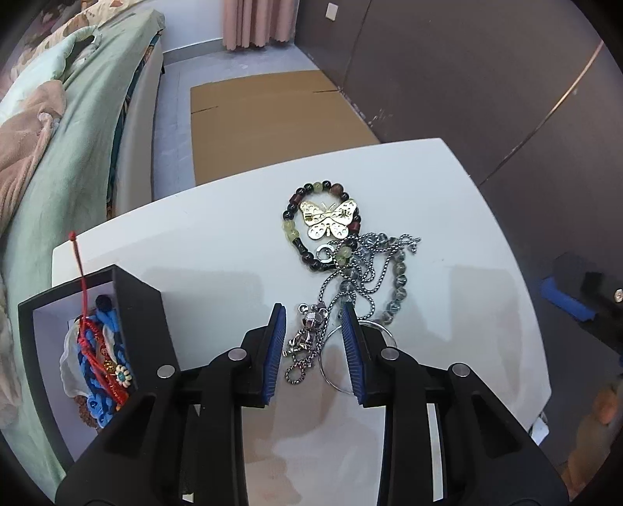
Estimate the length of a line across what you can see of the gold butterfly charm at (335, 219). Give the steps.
Actual size ≈ 3.6 cm
Edges: (304, 221), (352, 218)
Size in the image = √((352 − 304)² + (221 − 218)²) = 48 px
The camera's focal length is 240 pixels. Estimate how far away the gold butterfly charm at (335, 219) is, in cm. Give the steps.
Distance from the camera = focal length × actual size ÷ size in the image = 240 × 3.6 ÷ 48 = 18.0 cm
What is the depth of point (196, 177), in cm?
69.3
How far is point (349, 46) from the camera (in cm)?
76.0
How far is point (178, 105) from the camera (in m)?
0.814
